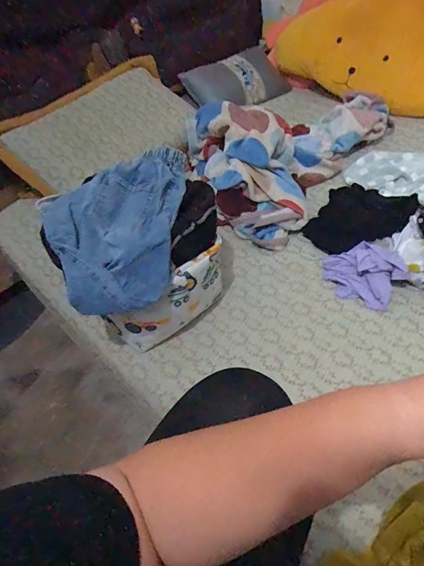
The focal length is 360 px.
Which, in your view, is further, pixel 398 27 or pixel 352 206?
pixel 398 27

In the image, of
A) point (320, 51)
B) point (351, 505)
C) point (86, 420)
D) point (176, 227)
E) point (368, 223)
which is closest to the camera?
point (351, 505)

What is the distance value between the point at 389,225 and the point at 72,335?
970mm

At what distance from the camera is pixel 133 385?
2.752 ft

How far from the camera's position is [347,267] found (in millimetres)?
938

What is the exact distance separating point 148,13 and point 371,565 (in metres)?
1.741

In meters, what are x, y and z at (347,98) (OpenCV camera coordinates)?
(0.542, -0.739, 1.424)

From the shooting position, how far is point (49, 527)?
253mm

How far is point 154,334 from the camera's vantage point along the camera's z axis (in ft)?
2.730

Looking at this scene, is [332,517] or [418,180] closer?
[332,517]

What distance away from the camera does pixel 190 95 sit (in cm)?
151.6

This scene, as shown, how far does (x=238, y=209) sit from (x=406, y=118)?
0.824 meters

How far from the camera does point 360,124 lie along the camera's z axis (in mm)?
1245

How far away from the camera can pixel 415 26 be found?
1347 millimetres

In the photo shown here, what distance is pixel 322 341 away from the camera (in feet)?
2.698

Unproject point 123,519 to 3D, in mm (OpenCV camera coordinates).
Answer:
(-69, 182, 273)

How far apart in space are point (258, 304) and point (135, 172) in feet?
1.448

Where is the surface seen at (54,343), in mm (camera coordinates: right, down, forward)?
(-472, 183, 1068)

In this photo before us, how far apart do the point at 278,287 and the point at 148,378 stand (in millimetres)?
411

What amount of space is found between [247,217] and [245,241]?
3.02 inches

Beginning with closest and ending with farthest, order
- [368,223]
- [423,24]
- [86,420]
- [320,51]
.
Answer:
[86,420] < [368,223] < [423,24] < [320,51]

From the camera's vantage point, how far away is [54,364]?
1.120 meters

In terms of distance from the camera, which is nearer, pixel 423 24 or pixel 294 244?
pixel 294 244
